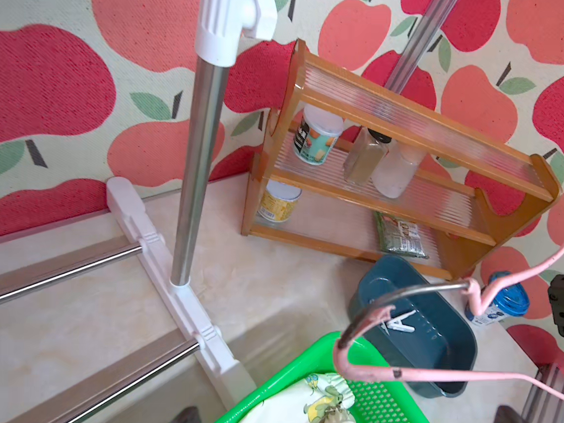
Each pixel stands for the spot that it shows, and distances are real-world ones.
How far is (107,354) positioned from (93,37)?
0.347 meters

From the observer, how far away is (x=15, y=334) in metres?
0.446

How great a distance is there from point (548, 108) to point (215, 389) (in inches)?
29.24

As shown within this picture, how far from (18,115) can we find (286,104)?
294 mm

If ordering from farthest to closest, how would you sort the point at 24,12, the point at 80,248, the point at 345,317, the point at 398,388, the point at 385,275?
the point at 385,275 → the point at 345,317 → the point at 80,248 → the point at 398,388 → the point at 24,12

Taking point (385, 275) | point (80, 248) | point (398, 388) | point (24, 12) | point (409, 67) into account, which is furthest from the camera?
point (409, 67)

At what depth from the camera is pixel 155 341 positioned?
1.562 ft

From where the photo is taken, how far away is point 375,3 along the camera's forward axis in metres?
0.616

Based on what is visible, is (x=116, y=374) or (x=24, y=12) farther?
(x=116, y=374)

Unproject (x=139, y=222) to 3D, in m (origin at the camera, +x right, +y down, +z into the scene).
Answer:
(-0.199, 0.018, 0.535)

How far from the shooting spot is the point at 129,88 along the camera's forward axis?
19.21 inches

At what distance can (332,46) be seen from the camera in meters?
0.635

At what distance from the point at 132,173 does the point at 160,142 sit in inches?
2.55

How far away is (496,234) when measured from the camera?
602 mm

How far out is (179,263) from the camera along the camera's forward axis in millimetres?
437

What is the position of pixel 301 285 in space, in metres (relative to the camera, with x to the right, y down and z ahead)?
(0.039, 0.126, 0.594)

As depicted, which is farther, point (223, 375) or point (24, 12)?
point (223, 375)

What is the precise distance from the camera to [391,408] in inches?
16.85

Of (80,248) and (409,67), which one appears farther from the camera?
(409,67)

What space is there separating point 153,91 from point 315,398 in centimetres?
44.3

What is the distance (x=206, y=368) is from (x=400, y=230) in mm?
479

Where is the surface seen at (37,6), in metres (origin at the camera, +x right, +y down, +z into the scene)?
(-0.224, -0.180, 0.381)

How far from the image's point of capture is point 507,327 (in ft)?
2.392
